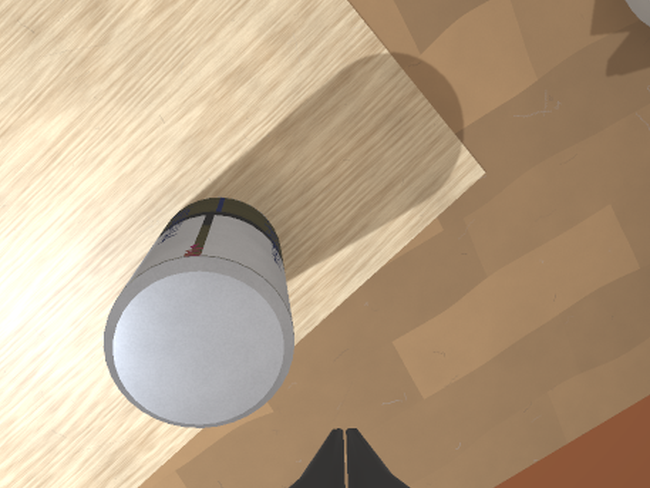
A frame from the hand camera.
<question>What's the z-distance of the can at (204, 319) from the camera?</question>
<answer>Somewhere near 19.5 centimetres.</answer>
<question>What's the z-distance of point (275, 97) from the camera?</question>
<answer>Somewhere near 29.7 centimetres.</answer>
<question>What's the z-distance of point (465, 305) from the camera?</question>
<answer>Somewhere near 34.2 centimetres.</answer>
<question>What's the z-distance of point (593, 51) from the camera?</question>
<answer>Somewhere near 31.1 centimetres.</answer>
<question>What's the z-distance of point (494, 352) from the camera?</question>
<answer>Somewhere near 35.2 centimetres.</answer>
